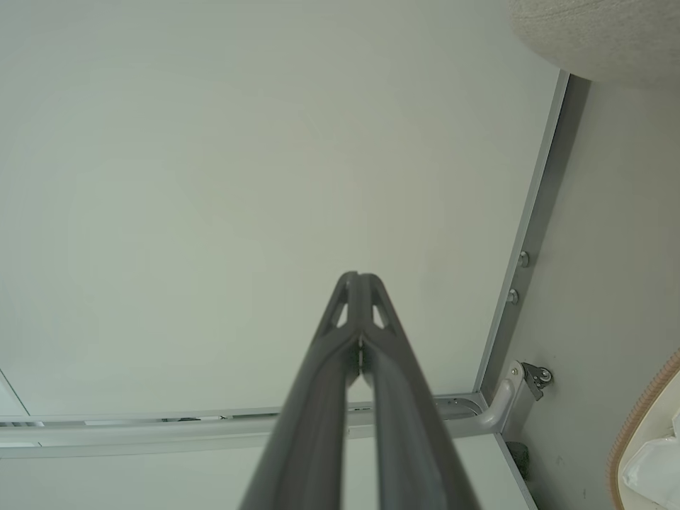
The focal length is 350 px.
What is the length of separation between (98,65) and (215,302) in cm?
45.1

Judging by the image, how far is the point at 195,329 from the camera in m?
0.748

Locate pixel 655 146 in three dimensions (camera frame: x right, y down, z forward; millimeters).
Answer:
(456, -156, 474)

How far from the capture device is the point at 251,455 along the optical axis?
2.516ft

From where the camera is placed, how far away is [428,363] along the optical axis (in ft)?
2.831

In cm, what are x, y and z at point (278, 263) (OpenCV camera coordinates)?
(-12.2, 1.8, 69.7)

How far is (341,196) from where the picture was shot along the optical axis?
0.645 m

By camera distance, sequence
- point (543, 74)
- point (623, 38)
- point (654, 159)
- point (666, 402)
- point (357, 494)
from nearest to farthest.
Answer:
point (623, 38)
point (666, 402)
point (654, 159)
point (543, 74)
point (357, 494)

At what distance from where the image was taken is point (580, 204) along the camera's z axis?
2.061 feet

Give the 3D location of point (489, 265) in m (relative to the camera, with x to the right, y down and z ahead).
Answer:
(0.322, 0.024, 0.739)

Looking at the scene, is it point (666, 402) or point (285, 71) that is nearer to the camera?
point (666, 402)

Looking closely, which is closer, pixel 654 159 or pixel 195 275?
pixel 654 159

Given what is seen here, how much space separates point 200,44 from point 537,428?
3.276ft

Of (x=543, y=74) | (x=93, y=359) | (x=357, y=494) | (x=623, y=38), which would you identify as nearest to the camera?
(x=623, y=38)

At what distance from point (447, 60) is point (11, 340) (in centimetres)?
100.6

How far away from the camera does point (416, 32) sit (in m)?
0.526

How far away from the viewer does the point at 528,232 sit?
790mm

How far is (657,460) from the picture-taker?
36.1cm

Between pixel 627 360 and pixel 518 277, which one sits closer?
pixel 627 360

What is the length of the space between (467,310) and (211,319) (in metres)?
0.568

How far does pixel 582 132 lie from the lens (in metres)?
0.618

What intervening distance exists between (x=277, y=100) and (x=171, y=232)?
0.306m

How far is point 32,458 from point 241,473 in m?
0.465
